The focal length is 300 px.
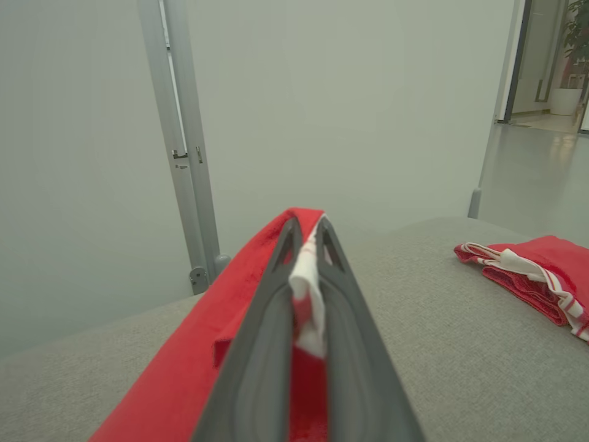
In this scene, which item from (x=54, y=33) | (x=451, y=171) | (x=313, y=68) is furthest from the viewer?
(x=451, y=171)

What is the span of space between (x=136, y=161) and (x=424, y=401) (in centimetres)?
56.4

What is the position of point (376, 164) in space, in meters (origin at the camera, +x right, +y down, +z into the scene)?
(0.231, -0.159, 0.838)

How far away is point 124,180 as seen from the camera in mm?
552

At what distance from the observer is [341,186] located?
807 mm

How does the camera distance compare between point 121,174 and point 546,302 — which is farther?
point 121,174

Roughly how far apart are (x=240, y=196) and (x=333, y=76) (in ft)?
1.157

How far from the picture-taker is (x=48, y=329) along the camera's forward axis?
57.8 cm

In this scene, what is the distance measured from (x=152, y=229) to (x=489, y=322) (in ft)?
1.911

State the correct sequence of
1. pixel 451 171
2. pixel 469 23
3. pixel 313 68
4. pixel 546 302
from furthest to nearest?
1. pixel 451 171
2. pixel 469 23
3. pixel 313 68
4. pixel 546 302

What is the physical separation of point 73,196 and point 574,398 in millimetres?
711

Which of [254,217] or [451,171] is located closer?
[254,217]

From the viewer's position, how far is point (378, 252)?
0.476 meters

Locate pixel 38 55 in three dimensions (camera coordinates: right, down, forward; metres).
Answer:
(-0.388, -0.251, 0.432)

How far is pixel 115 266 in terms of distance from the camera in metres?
0.597

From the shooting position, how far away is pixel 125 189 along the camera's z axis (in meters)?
0.557

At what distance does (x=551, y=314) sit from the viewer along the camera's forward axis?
32.3 cm

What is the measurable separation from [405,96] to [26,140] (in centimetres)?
83.0

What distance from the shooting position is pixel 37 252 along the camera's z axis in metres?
0.525

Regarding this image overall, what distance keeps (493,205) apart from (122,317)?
200.8 cm

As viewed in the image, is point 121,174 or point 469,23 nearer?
point 121,174

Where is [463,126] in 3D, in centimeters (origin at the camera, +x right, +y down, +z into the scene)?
(54.6, -30.7, 94.5)

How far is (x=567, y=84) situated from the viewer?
3604mm
